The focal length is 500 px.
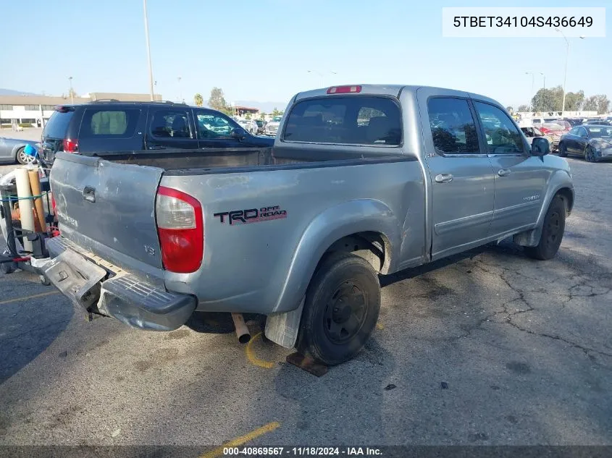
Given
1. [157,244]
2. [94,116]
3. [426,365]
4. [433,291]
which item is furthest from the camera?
[94,116]

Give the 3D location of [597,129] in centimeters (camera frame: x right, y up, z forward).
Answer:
(1132, 385, 1931)

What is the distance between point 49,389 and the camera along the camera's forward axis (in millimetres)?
3236

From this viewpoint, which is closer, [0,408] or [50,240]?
[0,408]

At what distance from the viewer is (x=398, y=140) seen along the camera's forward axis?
4031mm

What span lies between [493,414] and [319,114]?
3.05 meters

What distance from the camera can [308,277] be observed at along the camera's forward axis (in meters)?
3.10

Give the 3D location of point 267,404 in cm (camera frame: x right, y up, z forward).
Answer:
(-24, -109, 308)

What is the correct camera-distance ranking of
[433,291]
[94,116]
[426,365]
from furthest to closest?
[94,116] > [433,291] > [426,365]

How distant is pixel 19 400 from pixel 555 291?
15.6ft

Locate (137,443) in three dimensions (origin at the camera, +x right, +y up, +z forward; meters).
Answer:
(-0.92, -1.17, 2.72)

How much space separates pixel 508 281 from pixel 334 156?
2.46 m

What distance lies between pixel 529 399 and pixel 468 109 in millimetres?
2629

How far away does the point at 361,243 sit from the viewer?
3.76 m

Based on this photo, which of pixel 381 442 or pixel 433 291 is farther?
pixel 433 291

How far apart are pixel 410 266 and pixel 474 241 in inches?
38.8

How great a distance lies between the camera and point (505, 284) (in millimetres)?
5250

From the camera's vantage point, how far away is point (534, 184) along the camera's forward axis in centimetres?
532

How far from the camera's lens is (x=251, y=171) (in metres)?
2.77

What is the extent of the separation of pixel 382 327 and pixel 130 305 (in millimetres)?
2182

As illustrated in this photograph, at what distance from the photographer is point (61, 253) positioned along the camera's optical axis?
359cm

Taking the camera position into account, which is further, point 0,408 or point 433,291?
point 433,291

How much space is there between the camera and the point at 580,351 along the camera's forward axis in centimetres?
378
